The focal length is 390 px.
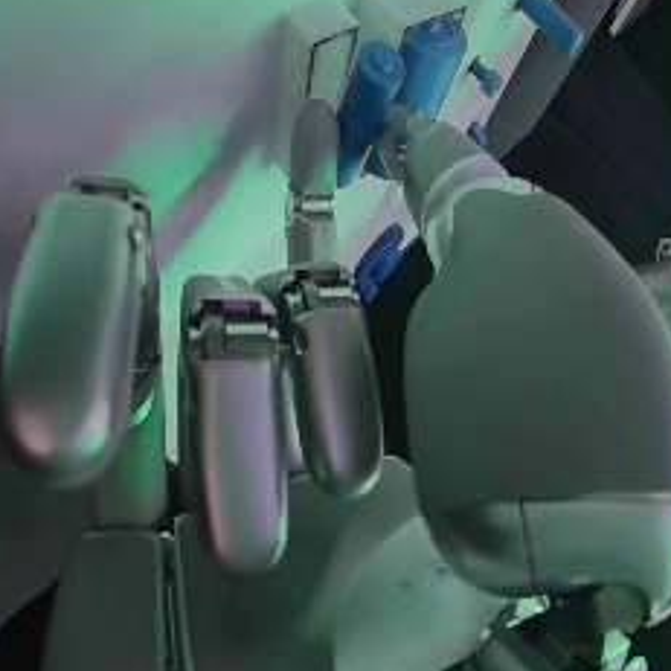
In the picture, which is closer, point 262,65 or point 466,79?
point 262,65

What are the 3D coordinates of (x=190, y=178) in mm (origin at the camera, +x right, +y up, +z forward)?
(-48, 39, 117)

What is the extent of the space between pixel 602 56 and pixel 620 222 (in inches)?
35.02

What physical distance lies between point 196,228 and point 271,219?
0.145 ft

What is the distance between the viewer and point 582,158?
4.368ft

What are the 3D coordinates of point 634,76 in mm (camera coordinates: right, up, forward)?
(1734, 1125, 1597)

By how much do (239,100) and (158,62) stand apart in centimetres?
3.2

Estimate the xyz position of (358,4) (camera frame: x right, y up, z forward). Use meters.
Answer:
(0.006, 0.084, 0.105)

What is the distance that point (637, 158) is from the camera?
1.45 metres

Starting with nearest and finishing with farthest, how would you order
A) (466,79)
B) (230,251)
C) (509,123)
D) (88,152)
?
(88,152)
(230,251)
(466,79)
(509,123)

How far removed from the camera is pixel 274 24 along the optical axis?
0.09 meters

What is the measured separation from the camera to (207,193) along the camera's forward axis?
127mm

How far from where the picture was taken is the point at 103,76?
0.07 meters

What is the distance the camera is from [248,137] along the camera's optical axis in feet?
0.40

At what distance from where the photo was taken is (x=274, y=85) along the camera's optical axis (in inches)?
4.39

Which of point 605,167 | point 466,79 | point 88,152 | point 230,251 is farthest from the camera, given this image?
point 605,167

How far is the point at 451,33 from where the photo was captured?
116mm

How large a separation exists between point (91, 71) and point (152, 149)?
0.03m

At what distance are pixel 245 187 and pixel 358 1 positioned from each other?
2.70 inches

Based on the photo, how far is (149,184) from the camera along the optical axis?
105 mm

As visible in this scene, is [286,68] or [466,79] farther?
[466,79]

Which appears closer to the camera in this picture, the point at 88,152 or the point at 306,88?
the point at 88,152

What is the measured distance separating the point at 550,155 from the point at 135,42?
1576mm
